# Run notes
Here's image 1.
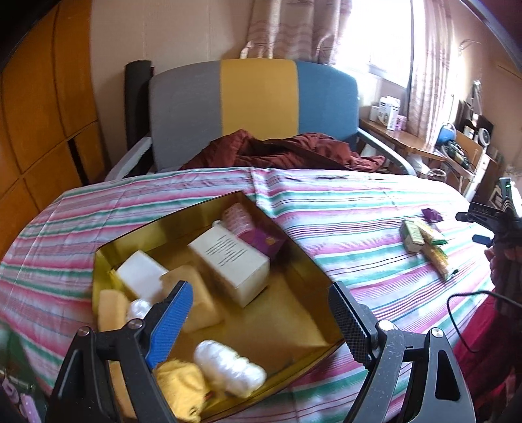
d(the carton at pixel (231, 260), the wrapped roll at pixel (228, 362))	11.6 centimeters
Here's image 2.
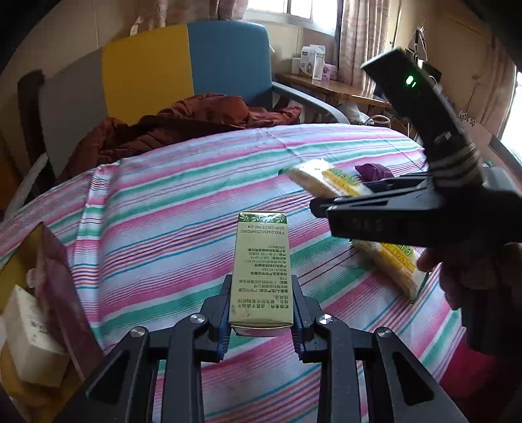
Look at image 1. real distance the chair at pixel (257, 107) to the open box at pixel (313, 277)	89.0 centimeters
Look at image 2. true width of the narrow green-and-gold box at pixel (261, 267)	2.9 centimeters
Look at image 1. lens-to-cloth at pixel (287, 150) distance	60.9 centimeters
